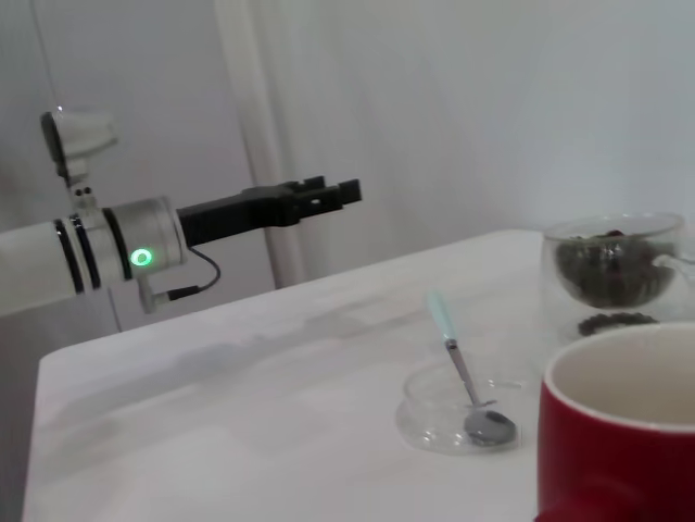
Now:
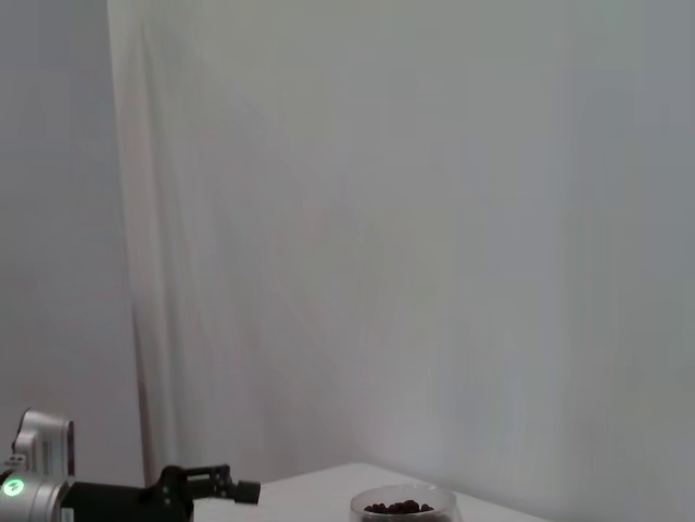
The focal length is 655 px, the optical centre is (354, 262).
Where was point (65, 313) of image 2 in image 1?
[170, 117]
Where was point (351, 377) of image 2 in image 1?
[491, 137]
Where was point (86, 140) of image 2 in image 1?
out of view
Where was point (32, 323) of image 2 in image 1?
[139, 130]
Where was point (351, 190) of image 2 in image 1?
out of view
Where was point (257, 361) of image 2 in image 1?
[376, 141]
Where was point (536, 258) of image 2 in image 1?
out of view
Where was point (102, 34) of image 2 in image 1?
out of view
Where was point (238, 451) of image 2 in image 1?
[364, 240]
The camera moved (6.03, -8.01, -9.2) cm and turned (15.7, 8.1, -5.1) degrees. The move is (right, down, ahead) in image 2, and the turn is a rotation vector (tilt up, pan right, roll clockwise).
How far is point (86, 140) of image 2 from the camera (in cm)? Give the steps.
In image 1: out of view, so can't triangulate
Estimated depth ~ 150.7 cm
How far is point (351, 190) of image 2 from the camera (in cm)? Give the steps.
In image 1: out of view, so can't triangulate
Estimated depth ~ 91.4 cm
